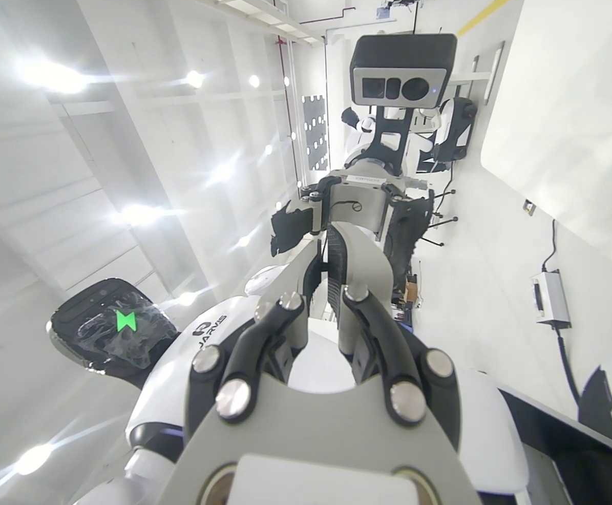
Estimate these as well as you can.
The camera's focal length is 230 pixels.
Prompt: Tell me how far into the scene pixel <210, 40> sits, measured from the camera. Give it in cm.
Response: ~432.8cm

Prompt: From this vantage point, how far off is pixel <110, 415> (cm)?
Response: ~359.7cm

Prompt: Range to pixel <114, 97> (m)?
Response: ~3.064m

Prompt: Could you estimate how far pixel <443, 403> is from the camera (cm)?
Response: ~6.6cm

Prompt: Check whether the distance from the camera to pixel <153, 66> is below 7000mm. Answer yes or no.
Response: yes

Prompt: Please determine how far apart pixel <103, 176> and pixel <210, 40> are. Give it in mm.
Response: ~3400mm

